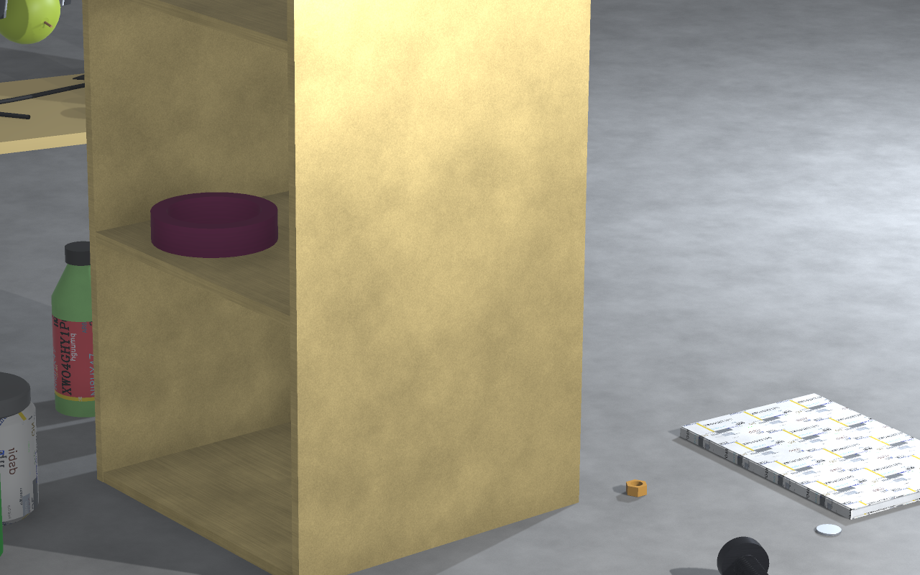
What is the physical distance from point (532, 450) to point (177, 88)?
1.349 ft

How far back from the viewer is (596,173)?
3.347 m

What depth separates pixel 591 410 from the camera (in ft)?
8.611

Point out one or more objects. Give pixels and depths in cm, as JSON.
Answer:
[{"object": "book", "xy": [819, 453], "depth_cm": 250.7}, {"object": "coin", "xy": [829, 530], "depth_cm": 236.7}]

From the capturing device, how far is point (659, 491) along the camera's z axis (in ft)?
8.028

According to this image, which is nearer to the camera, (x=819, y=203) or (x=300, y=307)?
(x=300, y=307)

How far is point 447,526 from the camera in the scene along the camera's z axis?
2.335m

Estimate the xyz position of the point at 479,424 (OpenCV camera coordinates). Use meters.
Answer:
(0.016, 0.108, 2.329)

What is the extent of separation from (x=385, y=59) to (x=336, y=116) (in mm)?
58

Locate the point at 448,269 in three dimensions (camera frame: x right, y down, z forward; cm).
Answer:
(-0.9, -1.4, 226.7)

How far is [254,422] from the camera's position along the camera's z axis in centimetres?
254.2

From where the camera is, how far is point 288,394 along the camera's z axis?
2.559 meters

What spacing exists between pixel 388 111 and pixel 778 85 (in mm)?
1618

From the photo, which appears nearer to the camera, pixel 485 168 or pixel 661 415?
pixel 485 168

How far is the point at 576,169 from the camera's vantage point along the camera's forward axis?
2.327 metres

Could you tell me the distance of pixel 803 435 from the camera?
2545mm

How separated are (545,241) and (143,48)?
14.17 inches

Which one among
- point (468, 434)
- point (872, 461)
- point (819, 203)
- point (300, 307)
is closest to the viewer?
point (300, 307)
